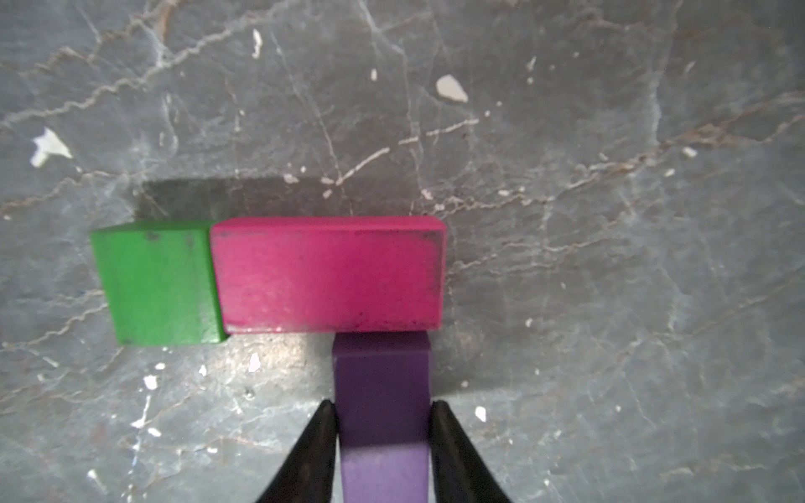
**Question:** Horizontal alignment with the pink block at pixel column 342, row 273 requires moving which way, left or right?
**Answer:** Left

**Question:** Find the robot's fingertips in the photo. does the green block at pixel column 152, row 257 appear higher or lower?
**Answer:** Higher

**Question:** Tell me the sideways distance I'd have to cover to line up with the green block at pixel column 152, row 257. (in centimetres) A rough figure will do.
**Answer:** 6 centimetres left

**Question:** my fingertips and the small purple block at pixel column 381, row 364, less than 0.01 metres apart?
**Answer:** No

